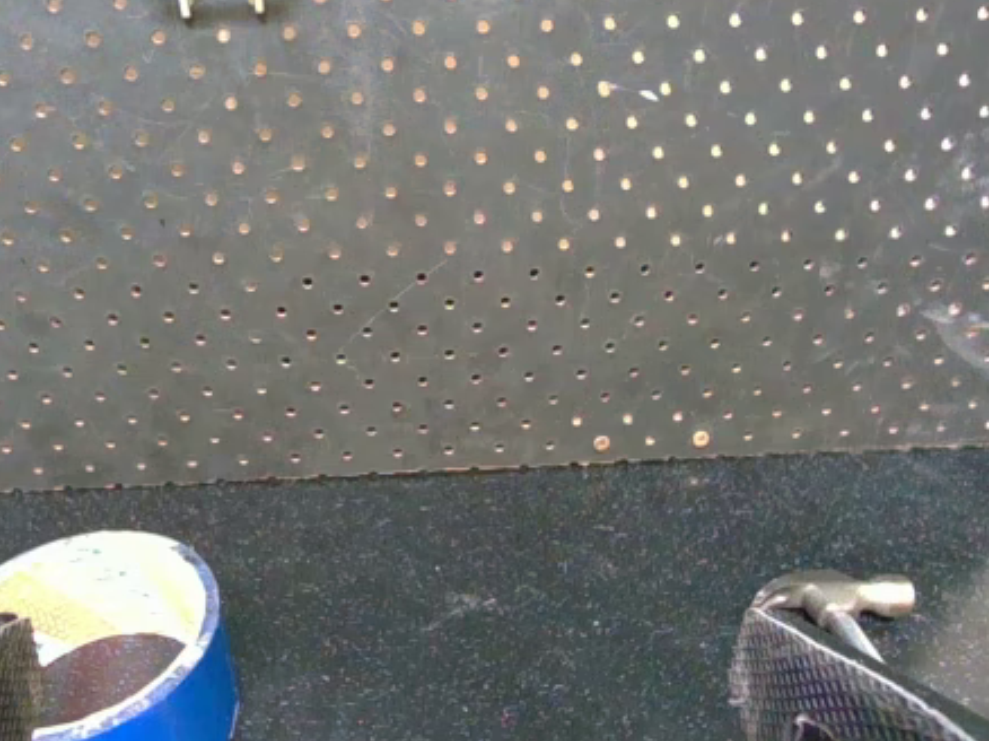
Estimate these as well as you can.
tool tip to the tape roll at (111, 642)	23.0 cm
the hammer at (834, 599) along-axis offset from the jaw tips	14.5 cm
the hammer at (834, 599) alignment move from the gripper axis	17.0 cm to the right, then 13.1 cm down
